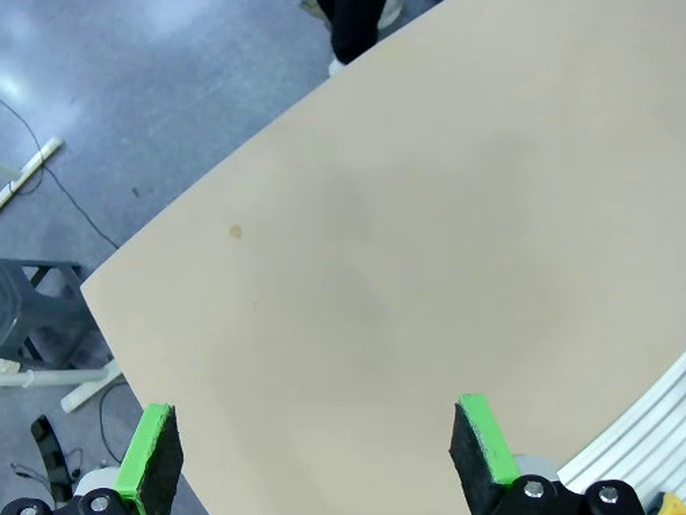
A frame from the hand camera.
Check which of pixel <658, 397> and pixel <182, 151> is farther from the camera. pixel <182, 151>
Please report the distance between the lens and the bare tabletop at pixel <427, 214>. 622 mm
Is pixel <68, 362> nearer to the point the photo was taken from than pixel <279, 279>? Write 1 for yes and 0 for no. 0
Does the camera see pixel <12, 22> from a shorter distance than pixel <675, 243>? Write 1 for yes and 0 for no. 0
